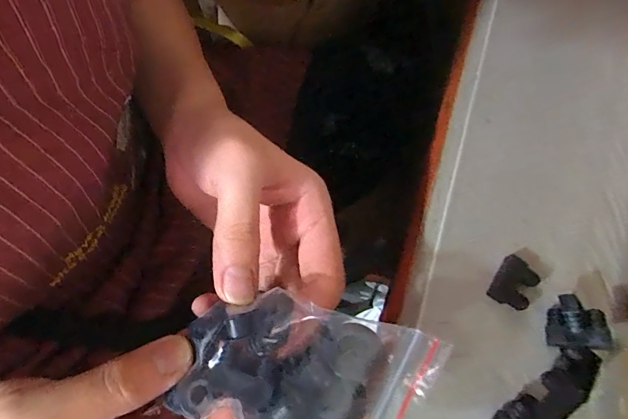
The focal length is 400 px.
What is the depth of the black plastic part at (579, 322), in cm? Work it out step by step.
Endpoints: (544, 329), (610, 330)
Actual size ≈ 3.3 cm
Size in pixels = √((610 − 544)² + (330 − 329)²) = 66 px
Depth = focal length × actual size / size in pixels = 400 × 3.3 / 66 = 20.0 cm
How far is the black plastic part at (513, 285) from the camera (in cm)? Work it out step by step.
Endpoints: (522, 257), (500, 304)
Actual size ≈ 2.7 cm
Size in pixels = √((522 − 500)² + (304 − 257)²) = 52 px
Depth = focal length × actual size / size in pixels = 400 × 2.7 / 52 = 20.8 cm
